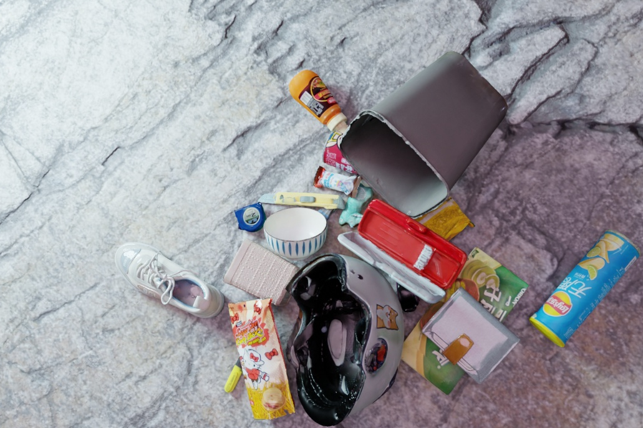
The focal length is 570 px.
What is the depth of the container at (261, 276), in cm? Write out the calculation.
Edge pixels: (228, 267), (288, 297)
Actual span ≈ 12.4 cm
Span in the image = √((288 − 228)² + (297 − 267)²) = 67 px
Distance = focal length × actual span / span in the image = 570 × 12.4 / 67 = 105.5 cm
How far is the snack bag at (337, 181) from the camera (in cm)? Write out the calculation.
Edge pixels: (315, 175), (358, 187)
Actual span ≈ 8.5 cm
Span in the image = √((358 − 315)² + (187 − 175)²) = 45 px
Distance = focal length × actual span / span in the image = 570 × 8.5 / 45 = 107.7 cm
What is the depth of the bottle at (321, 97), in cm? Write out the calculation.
Edge pixels: (294, 75), (346, 127)
Actual span ≈ 14.5 cm
Span in the image = √((346 − 294)² + (127 − 75)²) = 74 px
Distance = focal length × actual span / span in the image = 570 × 14.5 / 74 = 111.7 cm
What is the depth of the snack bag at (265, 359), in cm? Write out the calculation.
Edge pixels: (248, 301), (274, 418)
Actual span ≈ 21.4 cm
Span in the image = √((274 − 248)² + (418 − 301)²) = 120 px
Distance = focal length × actual span / span in the image = 570 × 21.4 / 120 = 101.7 cm
